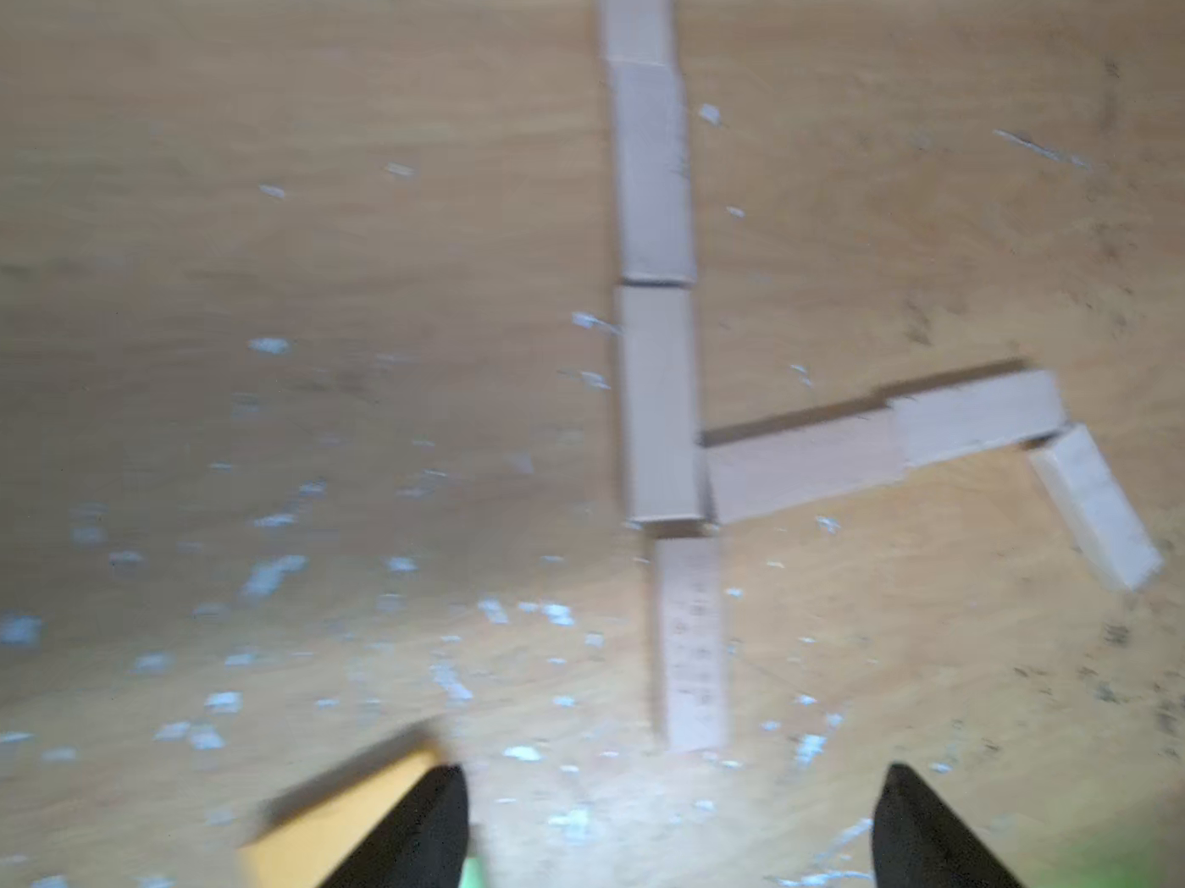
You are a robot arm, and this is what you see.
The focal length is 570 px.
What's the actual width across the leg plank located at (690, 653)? Around 1.1 inches, I'd say.
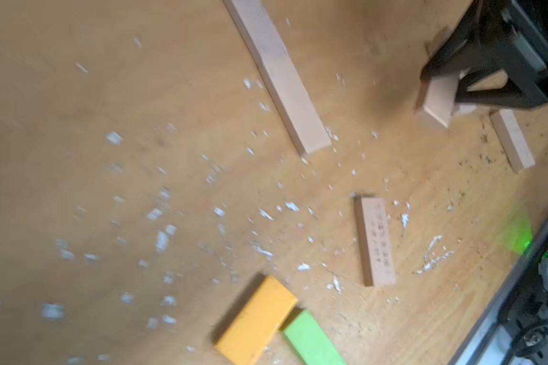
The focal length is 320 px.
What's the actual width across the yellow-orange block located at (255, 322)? Around 1.2 inches, I'd say.
